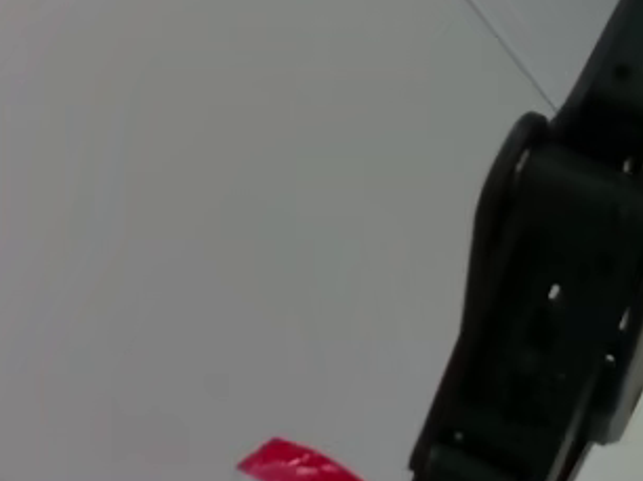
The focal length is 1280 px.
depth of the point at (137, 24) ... 19.6 in.
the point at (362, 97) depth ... 21.9 in.
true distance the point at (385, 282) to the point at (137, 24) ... 5.7 in.
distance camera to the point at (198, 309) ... 18.6 in.
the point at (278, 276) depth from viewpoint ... 19.6 in.
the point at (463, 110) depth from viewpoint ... 23.2 in.
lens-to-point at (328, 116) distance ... 21.3 in.
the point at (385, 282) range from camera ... 20.8 in.
